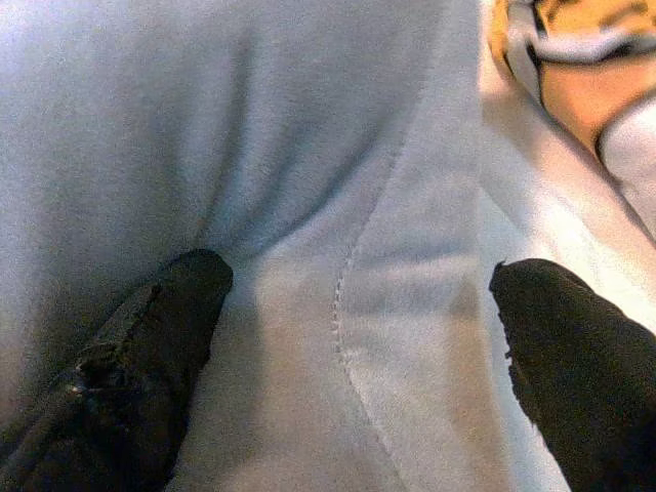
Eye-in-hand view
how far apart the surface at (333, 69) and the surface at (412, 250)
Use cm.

Somewhere around 5.2 cm.

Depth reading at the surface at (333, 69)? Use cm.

Close to 8.8 cm.

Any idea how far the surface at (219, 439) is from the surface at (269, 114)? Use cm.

roughly 6.8 cm

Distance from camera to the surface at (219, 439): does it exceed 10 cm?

no

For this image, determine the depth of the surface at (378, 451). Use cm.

9.8 cm.

